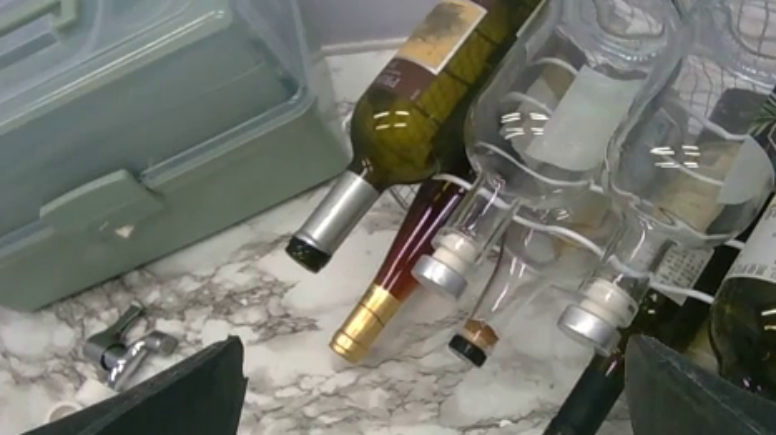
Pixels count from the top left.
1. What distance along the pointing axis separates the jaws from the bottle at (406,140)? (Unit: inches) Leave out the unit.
10.2
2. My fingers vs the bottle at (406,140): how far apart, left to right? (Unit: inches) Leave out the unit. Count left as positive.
1.0
